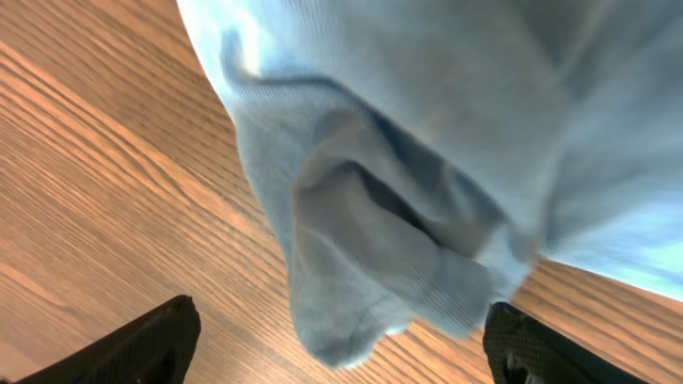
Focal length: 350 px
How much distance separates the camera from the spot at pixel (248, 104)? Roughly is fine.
0.11m.
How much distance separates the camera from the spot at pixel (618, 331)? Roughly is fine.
0.12m.
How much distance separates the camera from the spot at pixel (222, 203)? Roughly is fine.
0.15m.
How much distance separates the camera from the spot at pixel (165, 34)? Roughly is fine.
0.12m.
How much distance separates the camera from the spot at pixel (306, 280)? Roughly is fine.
0.11m.
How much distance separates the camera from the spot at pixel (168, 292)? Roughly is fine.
0.19m.
